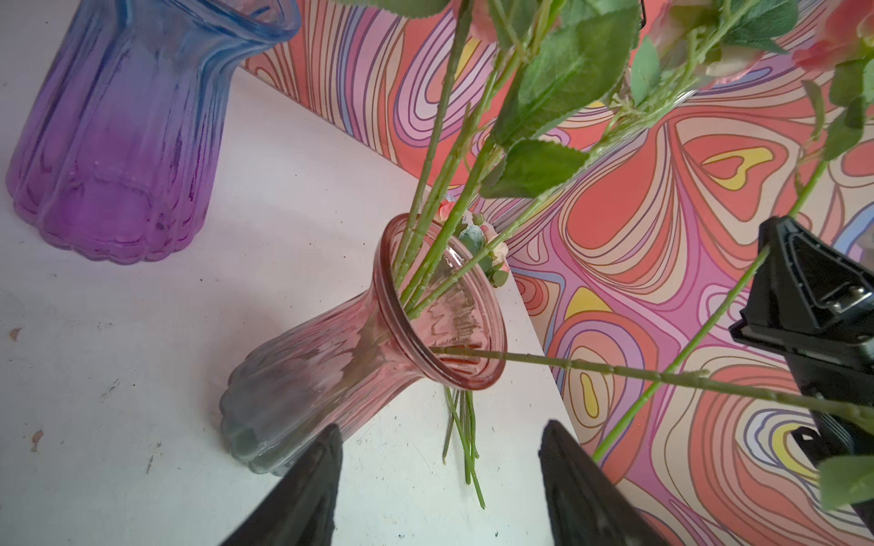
1. Need the left-right offset of the vase at pixel column 326, row 374 wrt the fingertips.
[a] 6.9 centimeters right
[b] 6.9 centimeters left
b
2. If we only count the gripper's forward direction, how far is the vase at pixel column 326, row 374 from the fingertips?
[a] 4.5 centimeters
[b] 14.9 centimeters
[c] 27.1 centimeters
[d] 8.2 centimeters
d
